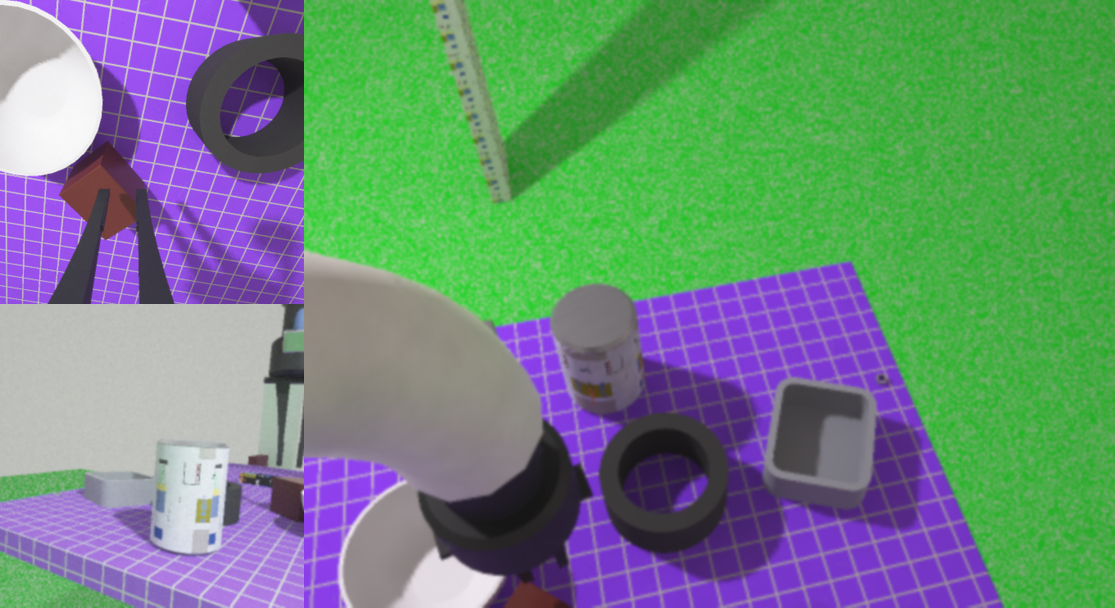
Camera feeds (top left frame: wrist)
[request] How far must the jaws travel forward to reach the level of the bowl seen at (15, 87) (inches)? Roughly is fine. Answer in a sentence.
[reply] Ignoring sideways offset, the bowl seen at (15, 87) is ahead of the fingertips along the gripper's axis by 3 in.
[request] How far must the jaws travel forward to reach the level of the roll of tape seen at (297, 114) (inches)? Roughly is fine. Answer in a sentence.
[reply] Ignoring sideways offset, the roll of tape seen at (297, 114) is ahead of the fingertips along the gripper's axis by 2 in.
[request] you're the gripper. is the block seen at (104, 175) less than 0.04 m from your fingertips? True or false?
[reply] true
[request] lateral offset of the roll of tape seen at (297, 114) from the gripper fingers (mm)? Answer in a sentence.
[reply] The left/right gap between the gripper fingers and the roll of tape seen at (297, 114) measures 148 mm right.
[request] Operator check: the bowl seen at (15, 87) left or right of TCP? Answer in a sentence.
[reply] The side of the gripper that the bowl seen at (15, 87) is on is the left.
